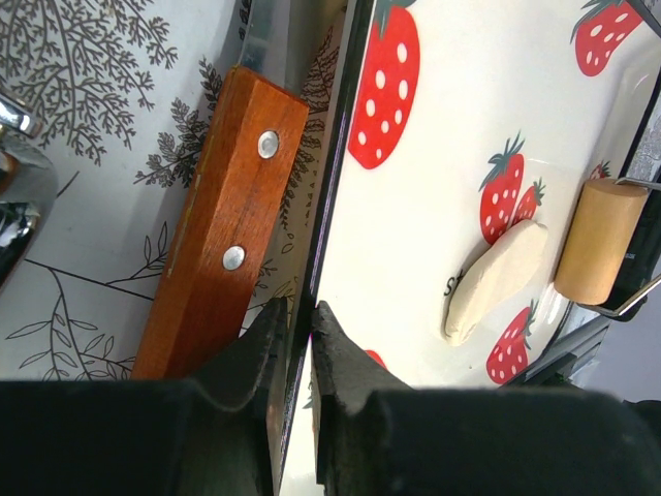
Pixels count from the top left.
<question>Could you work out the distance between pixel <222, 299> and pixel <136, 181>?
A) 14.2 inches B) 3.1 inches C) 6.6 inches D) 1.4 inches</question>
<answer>D</answer>
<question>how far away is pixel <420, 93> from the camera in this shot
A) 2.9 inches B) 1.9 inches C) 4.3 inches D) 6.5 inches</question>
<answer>D</answer>
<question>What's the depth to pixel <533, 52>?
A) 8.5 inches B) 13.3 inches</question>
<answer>A</answer>
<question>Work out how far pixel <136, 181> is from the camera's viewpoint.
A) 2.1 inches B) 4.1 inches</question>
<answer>B</answer>
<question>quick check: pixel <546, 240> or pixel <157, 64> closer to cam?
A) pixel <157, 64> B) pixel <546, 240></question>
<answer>A</answer>
